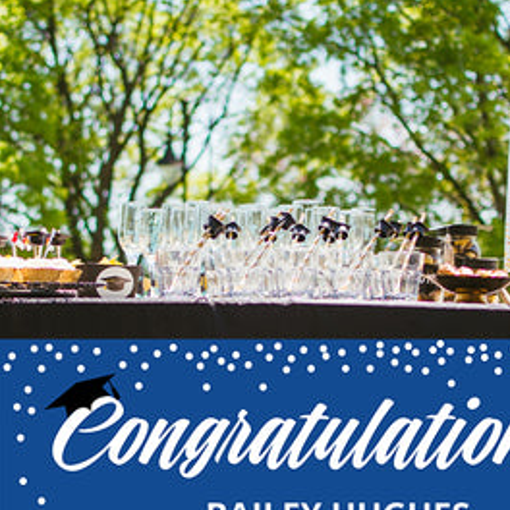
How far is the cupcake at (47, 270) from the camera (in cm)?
375.0
